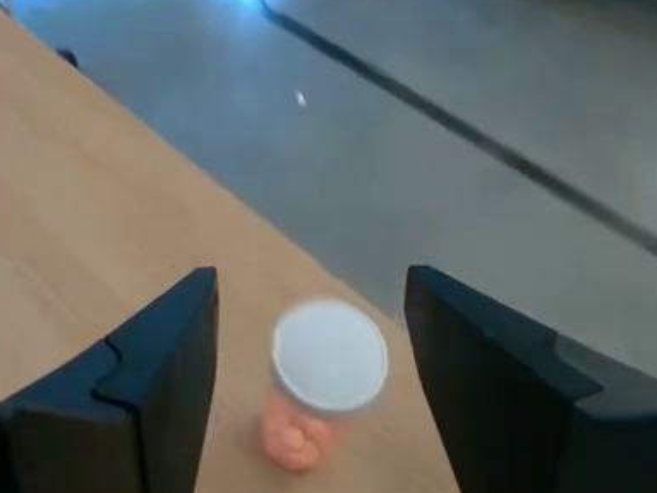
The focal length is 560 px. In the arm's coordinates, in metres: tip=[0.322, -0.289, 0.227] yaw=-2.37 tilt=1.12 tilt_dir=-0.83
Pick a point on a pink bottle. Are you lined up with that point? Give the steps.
Pink bottle: at (328, 339)
Where the gripper would land if it went straight down: (308, 339)
Error right in the picture ≈ 0.004 m
Error up in the picture ≈ 0.000 m
Picture right, in the arm's axes = (cos(yaw), sin(yaw)) = (cos(-2.37), sin(-2.37)) = (-0.717, -0.697)
Picture up, in the arm's axes = (-sin(yaw), cos(yaw)) = (0.697, -0.717)
Move = error right * picture right + error up * picture up = 0.004 * (-0.717, -0.697) + 0.000 * (0.697, -0.717) = (-0.003, -0.003) m
New position = tip + move = (0.322, -0.289) + (-0.003, -0.003) = (0.319, -0.292) m
Length of the move = sqrt((-0.003)^2 + (-0.003)^2) = 0.004 m
Lined up (within 0.02 m)? 0.004 < 0.02, so yes
